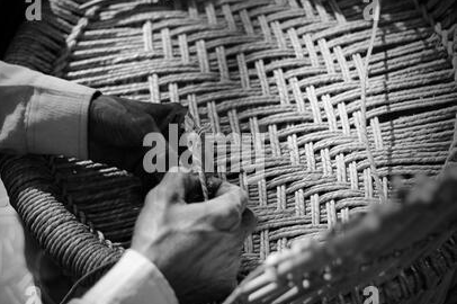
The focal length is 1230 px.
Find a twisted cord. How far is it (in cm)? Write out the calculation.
Location: (197, 150)
Opposite edges: (190, 113), (205, 199)
Size in the image = √((205 − 190)² + (199 − 113)²) = 87 px
Real size ≈ 7.5 cm
Depth = focal length × real size / size in the image = 1230 × 7.5 / 87 = 106.0 cm
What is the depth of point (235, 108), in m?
1.161
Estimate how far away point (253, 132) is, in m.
1.148
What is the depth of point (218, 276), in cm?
97.2
